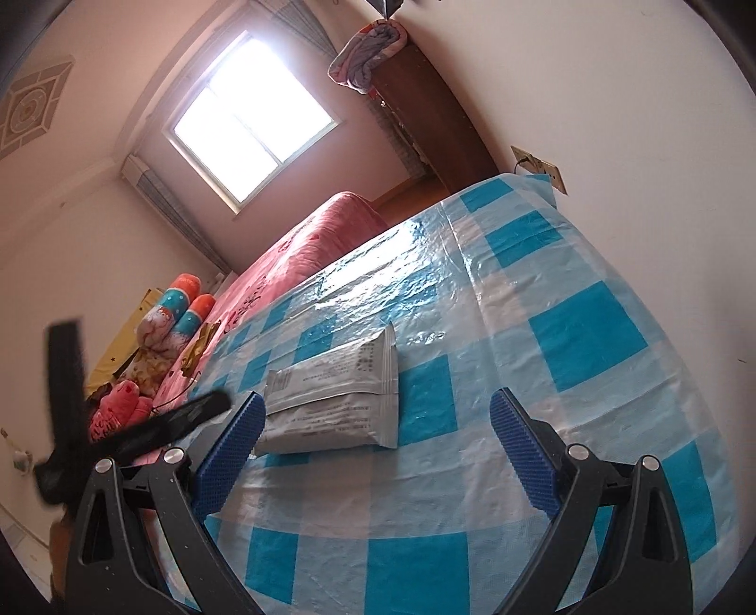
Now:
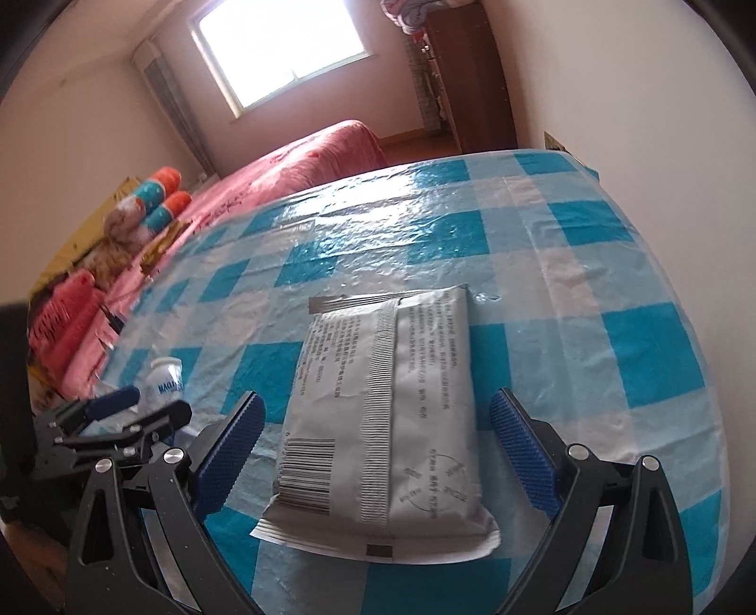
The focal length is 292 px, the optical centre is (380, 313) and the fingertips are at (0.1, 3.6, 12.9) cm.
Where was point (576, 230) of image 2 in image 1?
[508, 251]
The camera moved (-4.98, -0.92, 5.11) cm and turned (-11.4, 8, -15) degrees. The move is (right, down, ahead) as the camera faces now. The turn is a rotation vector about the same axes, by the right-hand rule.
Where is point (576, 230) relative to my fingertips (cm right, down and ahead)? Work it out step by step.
Match in image 1: (508, 251)
Lens distortion: too large to triangulate
Depth by eye ≈ 16.5 cm
Right of the camera ≈ 13.8 cm
Down from the camera ≈ -5.8 cm
From the fingertips = (right, down, depth) - fingertips = (13.8, -5.8, 16.5) - (0.1, 3.6, 12.9) = (13.7, -9.4, 3.6) cm
If I closed now, would that point be between the fingertips? no
